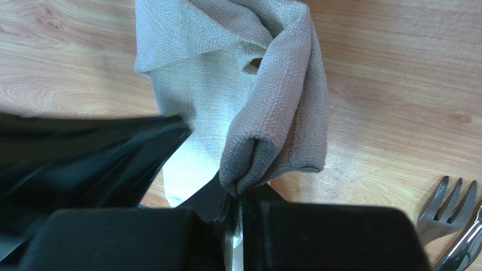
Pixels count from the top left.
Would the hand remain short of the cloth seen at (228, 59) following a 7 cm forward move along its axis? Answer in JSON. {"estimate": false}
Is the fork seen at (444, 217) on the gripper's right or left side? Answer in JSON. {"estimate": "right"}
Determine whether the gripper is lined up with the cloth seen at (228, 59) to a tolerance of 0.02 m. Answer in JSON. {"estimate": false}
